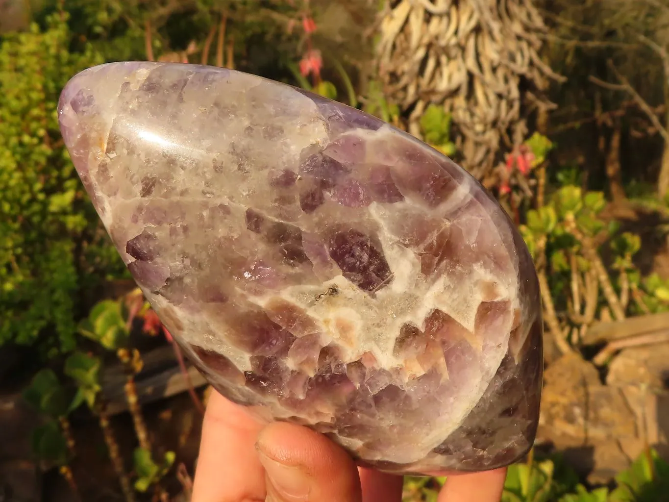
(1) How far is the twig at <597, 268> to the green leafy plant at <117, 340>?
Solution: 0.681 m
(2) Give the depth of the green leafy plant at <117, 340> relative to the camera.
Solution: 0.725 m
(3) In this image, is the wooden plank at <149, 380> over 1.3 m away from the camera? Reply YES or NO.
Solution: NO
